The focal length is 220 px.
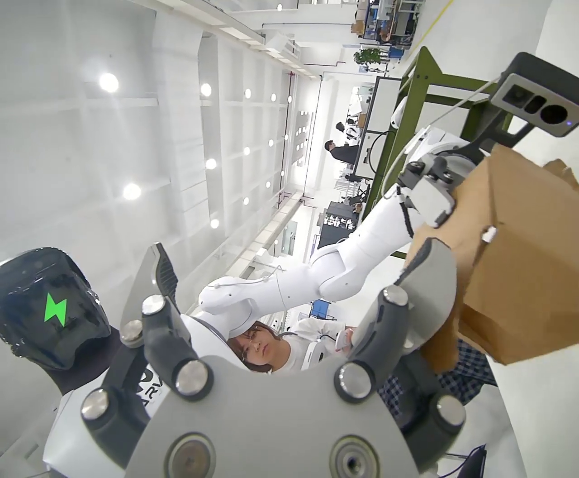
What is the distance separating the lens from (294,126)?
6653 millimetres

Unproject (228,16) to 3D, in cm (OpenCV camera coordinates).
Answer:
(-99.8, -386.7, 375.7)

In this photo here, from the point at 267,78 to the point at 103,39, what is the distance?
148.51 inches

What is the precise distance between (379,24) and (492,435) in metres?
5.450

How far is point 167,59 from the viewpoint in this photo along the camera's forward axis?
3.683 meters

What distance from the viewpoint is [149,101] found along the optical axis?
12.462ft

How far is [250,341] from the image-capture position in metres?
0.815

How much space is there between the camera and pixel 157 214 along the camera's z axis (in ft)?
14.095

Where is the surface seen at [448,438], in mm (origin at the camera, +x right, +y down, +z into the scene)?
(46, 59, 51)

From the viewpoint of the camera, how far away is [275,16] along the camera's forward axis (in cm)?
430.4

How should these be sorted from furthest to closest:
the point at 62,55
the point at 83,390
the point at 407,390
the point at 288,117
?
the point at 288,117
the point at 62,55
the point at 83,390
the point at 407,390

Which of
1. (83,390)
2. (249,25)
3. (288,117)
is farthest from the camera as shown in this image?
(288,117)

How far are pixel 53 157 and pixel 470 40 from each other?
493.9 centimetres

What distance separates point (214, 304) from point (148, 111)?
15.235 ft

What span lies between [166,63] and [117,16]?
0.912 meters

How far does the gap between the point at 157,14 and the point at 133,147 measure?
7.429ft

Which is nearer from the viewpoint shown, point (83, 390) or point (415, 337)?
point (415, 337)

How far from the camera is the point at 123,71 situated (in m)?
3.352

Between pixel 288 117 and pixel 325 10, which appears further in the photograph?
pixel 288 117

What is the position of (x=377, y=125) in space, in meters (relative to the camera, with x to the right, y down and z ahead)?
(0.599, -0.635, 1.332)

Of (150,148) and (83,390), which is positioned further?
(150,148)

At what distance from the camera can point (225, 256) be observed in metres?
5.689

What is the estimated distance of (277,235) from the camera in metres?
6.445
